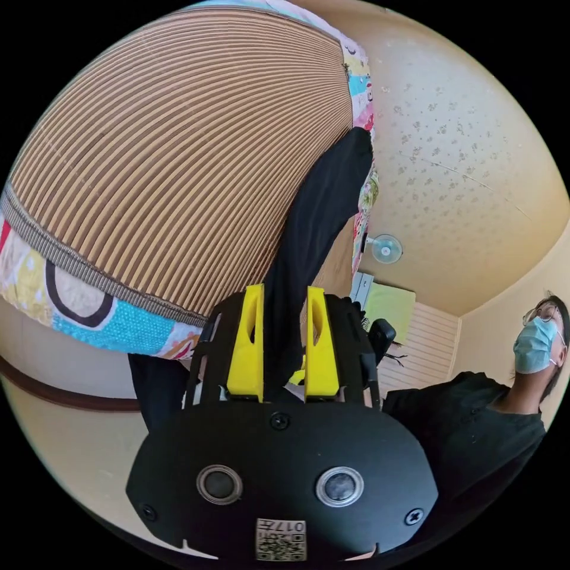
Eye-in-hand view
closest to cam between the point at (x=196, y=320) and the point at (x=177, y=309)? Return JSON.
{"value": "point at (x=177, y=309)"}
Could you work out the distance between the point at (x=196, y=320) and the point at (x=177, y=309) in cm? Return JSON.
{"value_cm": 4.1}
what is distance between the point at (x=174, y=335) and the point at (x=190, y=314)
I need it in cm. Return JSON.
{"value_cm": 4.0}
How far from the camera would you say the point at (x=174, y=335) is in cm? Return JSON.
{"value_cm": 20.5}
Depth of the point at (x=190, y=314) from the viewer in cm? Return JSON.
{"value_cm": 22.2}
